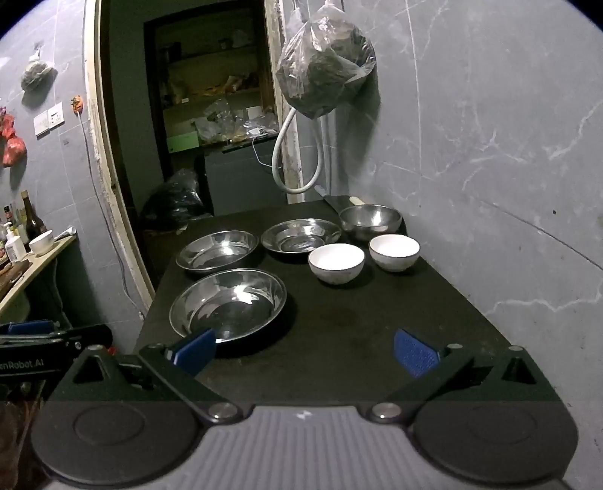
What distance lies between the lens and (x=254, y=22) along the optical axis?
62.32 inches

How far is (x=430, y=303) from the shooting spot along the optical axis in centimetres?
36.6

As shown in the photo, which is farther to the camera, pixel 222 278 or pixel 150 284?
pixel 150 284

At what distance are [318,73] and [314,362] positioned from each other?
534 millimetres

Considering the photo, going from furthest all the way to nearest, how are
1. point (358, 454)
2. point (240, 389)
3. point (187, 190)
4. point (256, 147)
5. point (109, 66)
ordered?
point (187, 190), point (256, 147), point (109, 66), point (240, 389), point (358, 454)

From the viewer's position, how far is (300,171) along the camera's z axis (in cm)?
102.0

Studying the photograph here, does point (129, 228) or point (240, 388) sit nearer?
point (240, 388)

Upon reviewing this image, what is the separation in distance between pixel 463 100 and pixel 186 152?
210.9 centimetres

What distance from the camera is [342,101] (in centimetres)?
58.7

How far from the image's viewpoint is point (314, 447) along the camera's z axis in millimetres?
44

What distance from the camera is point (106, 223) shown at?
36.25 inches

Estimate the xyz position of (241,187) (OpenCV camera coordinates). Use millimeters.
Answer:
(-320, -366, 1360)

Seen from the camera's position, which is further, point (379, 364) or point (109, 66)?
point (109, 66)

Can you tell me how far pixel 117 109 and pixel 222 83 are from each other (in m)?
0.838

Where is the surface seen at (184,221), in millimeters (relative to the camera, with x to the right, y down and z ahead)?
(-833, -267, 1799)

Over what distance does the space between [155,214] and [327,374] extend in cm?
189.2

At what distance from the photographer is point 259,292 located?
0.414 m

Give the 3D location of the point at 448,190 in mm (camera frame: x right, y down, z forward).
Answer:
(214, -105, 373)

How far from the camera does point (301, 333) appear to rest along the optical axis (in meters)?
0.343

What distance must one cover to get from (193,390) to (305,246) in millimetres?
496

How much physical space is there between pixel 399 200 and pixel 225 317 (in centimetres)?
39.1

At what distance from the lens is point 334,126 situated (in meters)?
0.813

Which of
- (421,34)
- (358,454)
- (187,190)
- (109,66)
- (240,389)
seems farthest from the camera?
(187,190)
